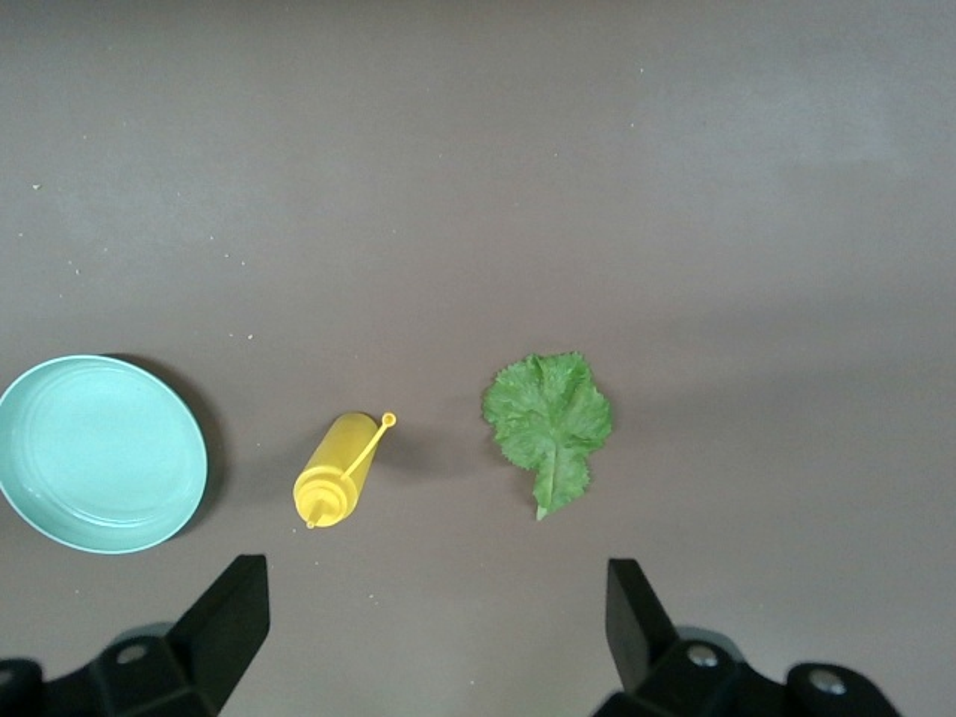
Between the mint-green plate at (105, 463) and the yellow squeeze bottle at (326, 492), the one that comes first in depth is the yellow squeeze bottle.
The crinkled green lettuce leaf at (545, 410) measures 11.0 cm across.
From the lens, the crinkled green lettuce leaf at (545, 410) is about 55.8 cm away.
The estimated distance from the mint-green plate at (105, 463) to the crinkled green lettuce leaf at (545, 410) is 43.4 cm.
